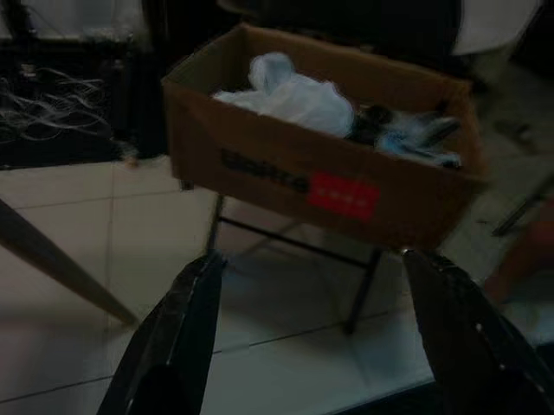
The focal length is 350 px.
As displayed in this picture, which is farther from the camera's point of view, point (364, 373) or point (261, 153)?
point (364, 373)

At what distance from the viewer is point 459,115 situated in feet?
2.042

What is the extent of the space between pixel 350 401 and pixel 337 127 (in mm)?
586

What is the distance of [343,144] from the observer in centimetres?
44.8

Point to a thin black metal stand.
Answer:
(295, 245)

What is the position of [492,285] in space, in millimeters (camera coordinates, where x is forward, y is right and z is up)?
(984, 586, -218)

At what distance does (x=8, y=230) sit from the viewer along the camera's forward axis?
46.7 cm

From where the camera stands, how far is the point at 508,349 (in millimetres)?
68

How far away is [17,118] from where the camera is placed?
129.8 cm

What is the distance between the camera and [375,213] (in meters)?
0.508

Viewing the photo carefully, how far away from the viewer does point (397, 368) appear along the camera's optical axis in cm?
80.1

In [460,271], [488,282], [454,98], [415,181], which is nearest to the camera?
[460,271]

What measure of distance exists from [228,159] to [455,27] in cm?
52.8

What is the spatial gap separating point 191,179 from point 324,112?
254 mm

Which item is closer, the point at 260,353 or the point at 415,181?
the point at 415,181

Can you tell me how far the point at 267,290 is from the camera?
0.895 metres

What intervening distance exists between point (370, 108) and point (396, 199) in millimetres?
146

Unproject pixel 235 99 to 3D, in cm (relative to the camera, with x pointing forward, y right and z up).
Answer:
(53.1, -6.8, 16.2)
